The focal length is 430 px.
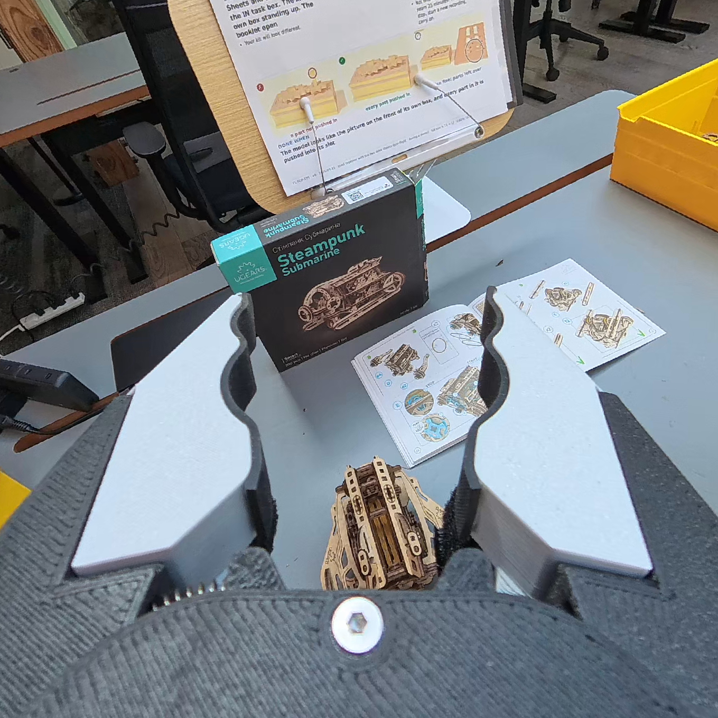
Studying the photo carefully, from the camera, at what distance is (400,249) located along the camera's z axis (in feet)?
1.403

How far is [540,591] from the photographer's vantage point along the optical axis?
0.066 metres

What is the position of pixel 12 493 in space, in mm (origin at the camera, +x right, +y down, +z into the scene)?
(-330, 126, 429)

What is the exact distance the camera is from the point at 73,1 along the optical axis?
3042 millimetres

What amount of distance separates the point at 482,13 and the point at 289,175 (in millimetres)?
272

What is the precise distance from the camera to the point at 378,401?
44.8cm

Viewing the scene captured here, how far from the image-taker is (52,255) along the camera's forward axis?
7.022 ft

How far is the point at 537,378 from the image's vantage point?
9.2 cm

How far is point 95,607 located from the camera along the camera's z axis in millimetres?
59

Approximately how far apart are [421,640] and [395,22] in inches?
20.12

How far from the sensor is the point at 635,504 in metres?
0.068

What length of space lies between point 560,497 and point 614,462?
0.014m

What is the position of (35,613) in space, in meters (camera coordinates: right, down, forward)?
(-0.042, 0.032, 0.059)

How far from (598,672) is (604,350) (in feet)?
1.473

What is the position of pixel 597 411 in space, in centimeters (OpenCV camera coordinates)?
(4.8, 1.0, 8.4)

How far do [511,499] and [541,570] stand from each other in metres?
0.010

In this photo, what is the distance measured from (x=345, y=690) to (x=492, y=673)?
1.6cm

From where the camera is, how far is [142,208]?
227.1 centimetres
